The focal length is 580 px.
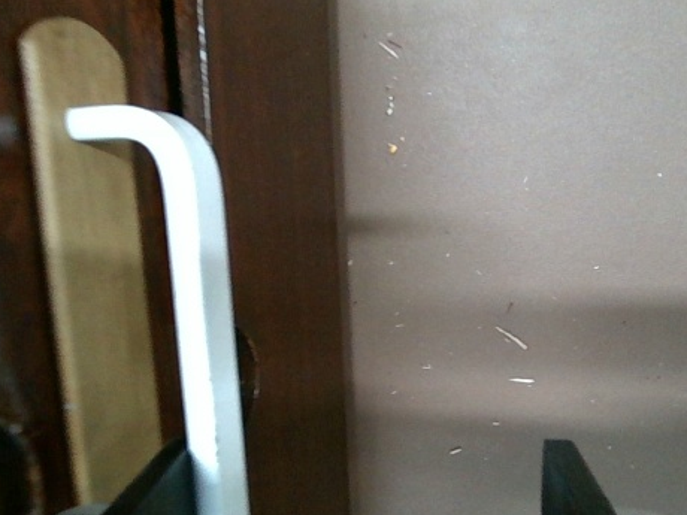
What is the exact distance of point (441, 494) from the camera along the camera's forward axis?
287 millimetres

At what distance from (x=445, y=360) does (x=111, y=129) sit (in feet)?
0.625

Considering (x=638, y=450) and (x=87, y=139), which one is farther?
(x=638, y=450)

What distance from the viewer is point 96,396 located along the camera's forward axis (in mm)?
144

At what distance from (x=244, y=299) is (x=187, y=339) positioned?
5.8 centimetres

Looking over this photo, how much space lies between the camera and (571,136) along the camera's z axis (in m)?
0.242

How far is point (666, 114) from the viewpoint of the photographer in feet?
0.745

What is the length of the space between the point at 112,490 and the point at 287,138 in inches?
5.34

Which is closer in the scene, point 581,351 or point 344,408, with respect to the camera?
point 581,351

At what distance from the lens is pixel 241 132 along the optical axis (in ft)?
0.633

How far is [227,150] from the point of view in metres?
0.186

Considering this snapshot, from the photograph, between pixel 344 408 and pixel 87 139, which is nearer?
pixel 87 139

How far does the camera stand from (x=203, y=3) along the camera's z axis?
0.173 metres

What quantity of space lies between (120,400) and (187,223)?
5.2 centimetres

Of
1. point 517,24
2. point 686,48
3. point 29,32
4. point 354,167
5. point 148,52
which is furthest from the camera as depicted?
point 354,167

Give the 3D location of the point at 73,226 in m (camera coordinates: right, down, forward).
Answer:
(-0.062, -0.007, 0.139)

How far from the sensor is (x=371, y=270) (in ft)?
0.929

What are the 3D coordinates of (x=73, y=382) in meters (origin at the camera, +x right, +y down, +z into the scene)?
(-0.063, 0.029, 0.139)

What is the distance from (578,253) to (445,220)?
0.200ft

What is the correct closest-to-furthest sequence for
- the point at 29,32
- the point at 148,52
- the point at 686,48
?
1. the point at 29,32
2. the point at 148,52
3. the point at 686,48

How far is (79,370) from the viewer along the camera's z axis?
14.0 cm

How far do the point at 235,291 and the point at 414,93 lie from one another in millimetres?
132

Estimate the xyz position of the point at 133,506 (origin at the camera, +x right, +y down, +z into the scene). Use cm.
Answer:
(-4.4, 5.2, 12.3)
